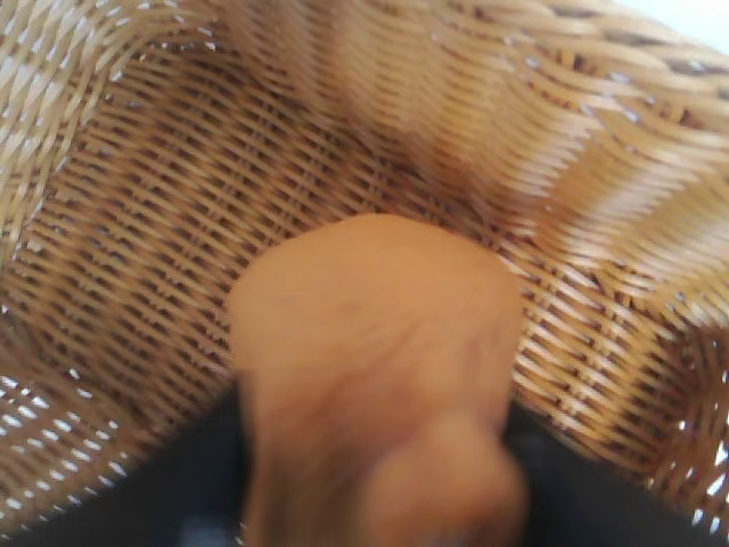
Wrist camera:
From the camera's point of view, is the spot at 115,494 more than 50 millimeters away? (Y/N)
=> Y
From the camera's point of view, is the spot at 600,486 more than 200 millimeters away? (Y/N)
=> N
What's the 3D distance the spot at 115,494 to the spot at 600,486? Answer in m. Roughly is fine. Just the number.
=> 0.07
